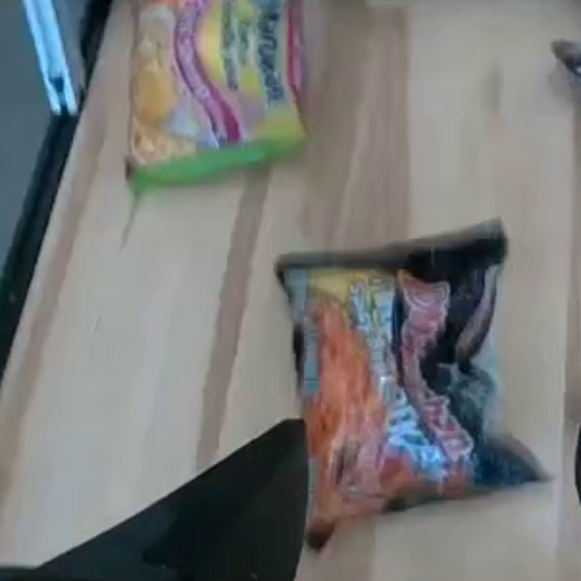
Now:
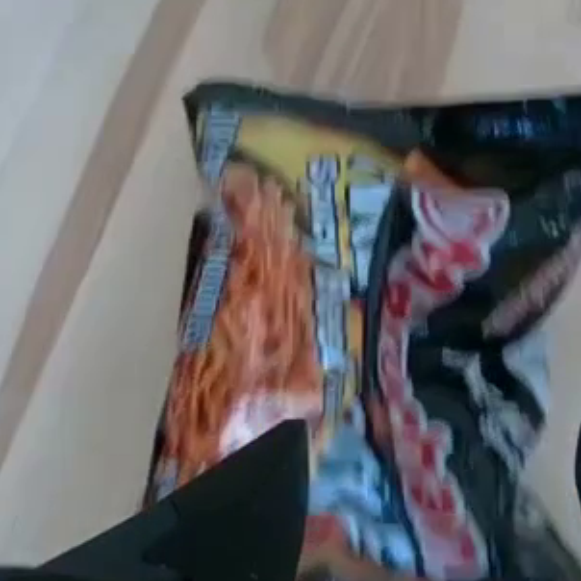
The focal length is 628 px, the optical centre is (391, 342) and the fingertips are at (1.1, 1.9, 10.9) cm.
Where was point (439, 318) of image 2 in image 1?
[430, 347]
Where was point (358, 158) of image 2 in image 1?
[373, 279]
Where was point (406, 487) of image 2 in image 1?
[431, 422]
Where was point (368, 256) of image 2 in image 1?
[390, 326]
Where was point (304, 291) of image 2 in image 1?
[362, 351]
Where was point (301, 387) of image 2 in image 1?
[371, 397]
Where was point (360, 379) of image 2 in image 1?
[400, 383]
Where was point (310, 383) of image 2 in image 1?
[375, 393]
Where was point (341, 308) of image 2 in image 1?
[383, 354]
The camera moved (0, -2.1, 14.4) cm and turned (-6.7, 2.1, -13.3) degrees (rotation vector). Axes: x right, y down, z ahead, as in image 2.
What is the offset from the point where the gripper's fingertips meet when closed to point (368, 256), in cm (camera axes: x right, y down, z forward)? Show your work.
Match in image 1: (390, 326)
Lens distortion: small, but there's too little parallax to triangulate reliably
Depth by eye ≈ 14.9 cm
Right of the camera = (x − centre x) × depth / focal length = (368 − 391) × 14.9 / 628 = -0.5 cm
Down from the camera = (y − centre y) × depth / focal length = (256 − 342) × 14.9 / 628 = -2.0 cm
Offset = (right, down, depth) − fingertips = (-0.5, -2.0, 14.9) − (1.1, 1.9, 10.9) = (-1.6, -3.9, 4.0) cm
Would the fingertips close on that exact spot? no
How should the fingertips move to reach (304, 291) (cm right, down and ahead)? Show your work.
Match in image 1: (362, 351)
Lens distortion: small
Without the rotation = (362, 351) rotated by (6.7, -2.1, 13.3) degrees = (346, 268)
Shift in x = 346 − 304 = 42 px
Pixels from centre = 346 − 391 = -45 px
Depth = (focal length × move right − pixels from centre × move ahead) / shift = (628 × 0 − (-45) × 14.4) / 42 = (0 − (-648)) / 42 = 648 / 42 = 15.4 cm
Right of the camera = (x − centre x) × depth / focal length = (304 − 391) × 15.4 / 628 = -2.1 cm
Down from the camera = (y − centre y) × depth / focal length = (291 − 342) × 15.4 / 628 = -1.3 cm
Offset = (right, down, depth) − fingertips = (-2.1, -1.3, 15.4) − (1.1, 1.9, 10.9) = (-3.2, -3.2, 4.5) cm
Would the fingertips close on that exact spot? no
